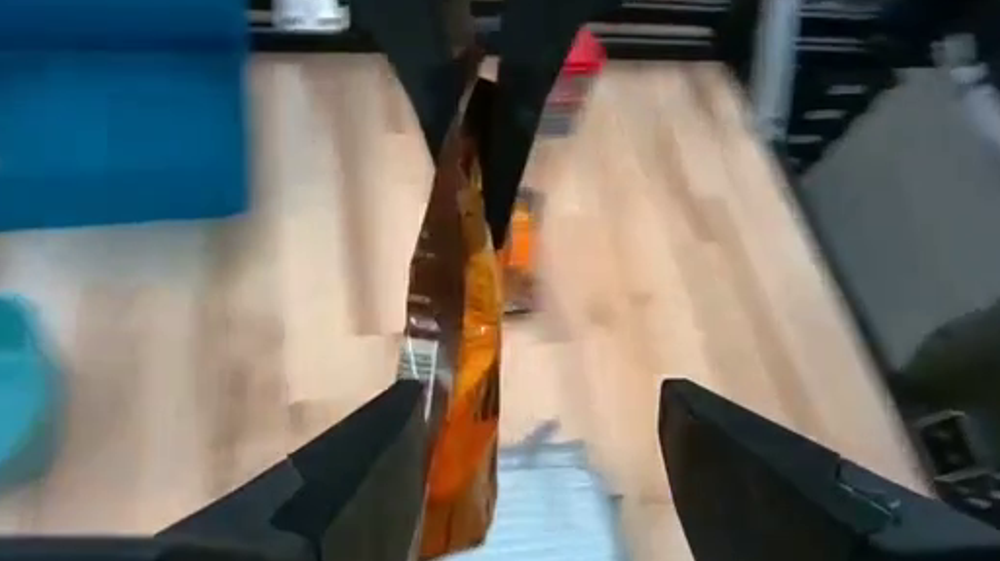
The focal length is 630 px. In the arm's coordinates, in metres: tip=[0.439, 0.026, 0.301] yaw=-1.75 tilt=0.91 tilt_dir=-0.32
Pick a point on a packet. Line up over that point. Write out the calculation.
Packet: pixel (449, 357)
Where the gripper would land: (487, 493)
Gap right in the image ≈ -0.013 m
Gap up in the image ≈ 0.023 m
Image right, in the arm's axes = (cos(yaw), sin(yaw)) = (cos(-1.75), sin(-1.75)) = (-0.178, -0.984)
Image up, in the arm's axes = (-sin(yaw), cos(yaw)) = (0.984, -0.178)
Move = gap right × image right + gap up × image up = -0.013 × (-0.178, -0.984) + 0.023 × (0.984, -0.178) = (0.025, 0.009) m
Target = tip + move = (0.439, 0.026) + (0.025, 0.009) = (0.464, 0.035) m
Length of the move = √(0.025² + 0.009²) = 0.027 m
Lined up before moving (within 0.02 m)? 0.027 ≥ 0.02, so no
